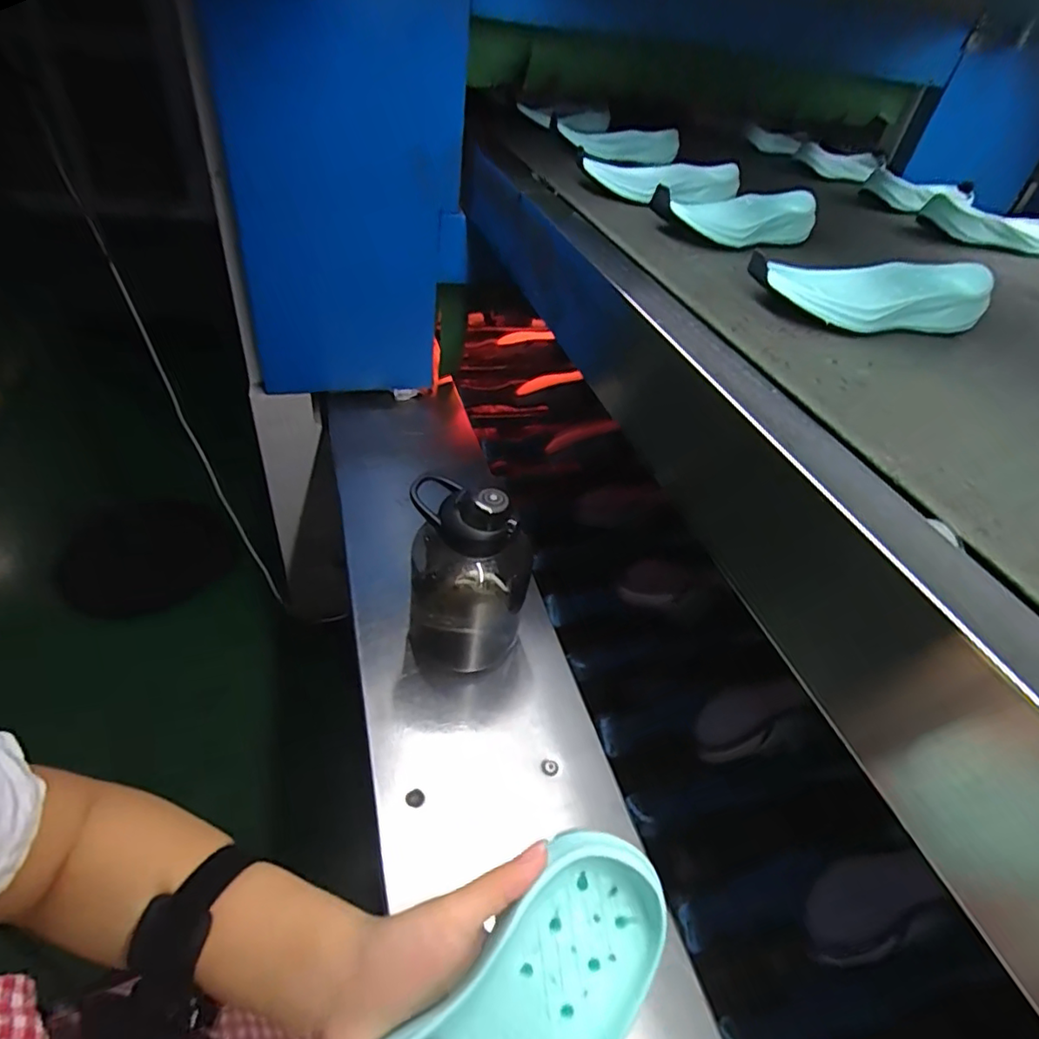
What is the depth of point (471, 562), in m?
0.569
